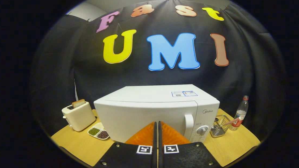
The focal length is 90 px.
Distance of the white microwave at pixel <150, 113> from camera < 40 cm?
Yes
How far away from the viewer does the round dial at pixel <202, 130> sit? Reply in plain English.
The depth at the round dial at pixel <202, 130> is 19.4 cm.
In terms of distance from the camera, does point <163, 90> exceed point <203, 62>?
No
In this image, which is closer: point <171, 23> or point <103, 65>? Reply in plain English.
In the depth comparison of point <171, 23> and point <103, 65>, the closer one is point <171, 23>.
